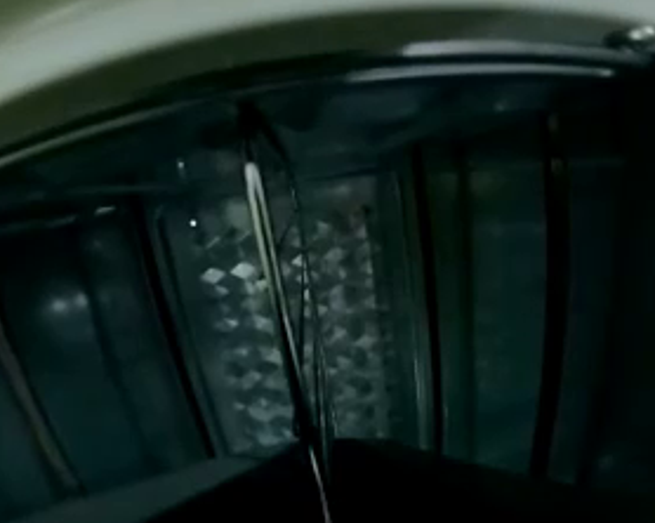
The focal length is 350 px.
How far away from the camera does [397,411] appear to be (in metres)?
0.314

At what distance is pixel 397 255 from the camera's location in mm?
282

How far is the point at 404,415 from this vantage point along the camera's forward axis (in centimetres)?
31.2

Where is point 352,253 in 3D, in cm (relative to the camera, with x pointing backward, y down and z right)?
(-28.7, -0.7, 2.0)

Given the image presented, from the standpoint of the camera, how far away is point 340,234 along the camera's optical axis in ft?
0.929

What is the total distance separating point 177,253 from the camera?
10.08 inches

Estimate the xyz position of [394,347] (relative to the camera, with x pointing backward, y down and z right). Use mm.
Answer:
(-303, 75, 59)

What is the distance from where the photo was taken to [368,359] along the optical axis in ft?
1.002

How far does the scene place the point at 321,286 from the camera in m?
0.292

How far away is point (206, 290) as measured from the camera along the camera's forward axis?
26.9 centimetres

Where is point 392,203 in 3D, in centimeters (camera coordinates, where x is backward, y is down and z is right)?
(-27.7, -4.6, 5.1)

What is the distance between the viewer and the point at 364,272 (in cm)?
29.1
